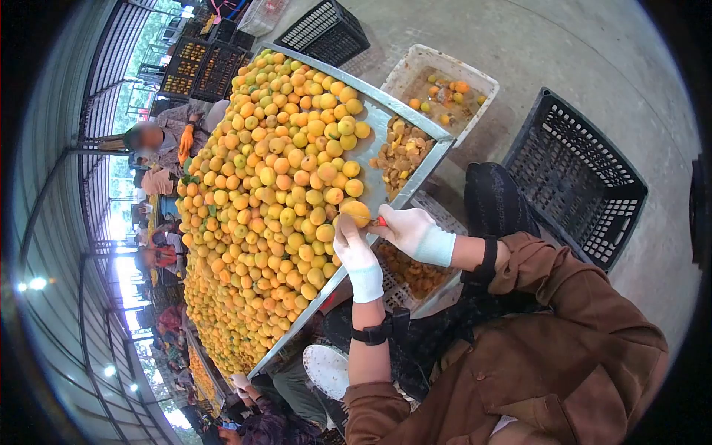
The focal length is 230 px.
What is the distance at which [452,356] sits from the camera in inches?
14.93

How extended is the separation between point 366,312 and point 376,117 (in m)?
0.45

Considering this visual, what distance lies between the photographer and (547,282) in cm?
25.5

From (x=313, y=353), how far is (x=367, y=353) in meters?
0.66

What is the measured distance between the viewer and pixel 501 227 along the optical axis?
0.34 metres

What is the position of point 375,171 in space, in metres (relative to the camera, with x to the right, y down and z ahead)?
(0.034, -0.095, 0.541)

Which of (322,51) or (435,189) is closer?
(435,189)

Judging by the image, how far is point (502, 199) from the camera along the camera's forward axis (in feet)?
1.08

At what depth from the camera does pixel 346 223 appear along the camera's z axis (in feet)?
1.15

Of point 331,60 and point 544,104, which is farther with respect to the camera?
point 331,60

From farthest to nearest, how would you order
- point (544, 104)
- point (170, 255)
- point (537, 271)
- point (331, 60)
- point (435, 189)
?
point (170, 255)
point (331, 60)
point (435, 189)
point (544, 104)
point (537, 271)

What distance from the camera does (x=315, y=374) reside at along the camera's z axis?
790 millimetres

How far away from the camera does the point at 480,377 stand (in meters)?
0.22

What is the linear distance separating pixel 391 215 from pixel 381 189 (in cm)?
19.3

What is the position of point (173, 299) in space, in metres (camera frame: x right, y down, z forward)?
(-2.557, 1.202, 2.154)

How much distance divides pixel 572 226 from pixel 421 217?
0.67 meters

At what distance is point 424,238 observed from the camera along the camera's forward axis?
348mm

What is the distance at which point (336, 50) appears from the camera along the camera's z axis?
970 millimetres

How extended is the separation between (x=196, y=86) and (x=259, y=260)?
1.35 m

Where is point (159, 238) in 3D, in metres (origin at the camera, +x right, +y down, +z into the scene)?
(-1.618, 0.212, 1.280)

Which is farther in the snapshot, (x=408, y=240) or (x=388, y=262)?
(x=388, y=262)

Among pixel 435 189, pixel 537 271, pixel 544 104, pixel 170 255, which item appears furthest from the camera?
pixel 170 255

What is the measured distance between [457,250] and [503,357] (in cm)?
19.0
